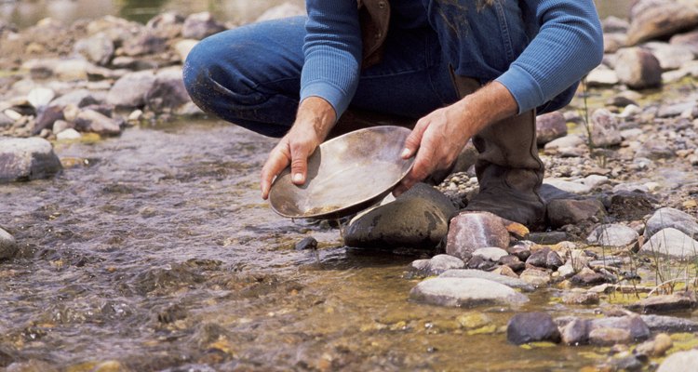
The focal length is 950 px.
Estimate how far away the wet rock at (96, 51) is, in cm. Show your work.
Edges: (73, 48), (114, 48)
Real size ≈ 35.9 cm
Size in pixels = 114 - 73 = 41 px
Depth = focal length × real size / size in pixels = 950 × 35.9 / 41 = 831.8 cm
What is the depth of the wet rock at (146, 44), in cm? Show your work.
Edges: (120, 48), (167, 41)
Real size ≈ 41.0 cm
Size in pixels = √((167 - 120)² + (48 - 41)²) = 48 px
Depth = focal length × real size / size in pixels = 950 × 41.0 / 48 = 811.5 cm
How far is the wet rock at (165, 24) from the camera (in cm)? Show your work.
Edges: (145, 25), (182, 24)
Real size ≈ 34.0 cm
Size in pixels = √((182 - 145)² + (25 - 24)²) = 37 px
Depth = focal length × real size / size in pixels = 950 × 34.0 / 37 = 873.0 cm
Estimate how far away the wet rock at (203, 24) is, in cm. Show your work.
Edges: (181, 35), (217, 21)
Real size ≈ 35.0 cm
Size in pixels = √((217 - 181)² + (35 - 21)²) = 39 px
Depth = focal length × real size / size in pixels = 950 × 35.0 / 39 = 852.6 cm
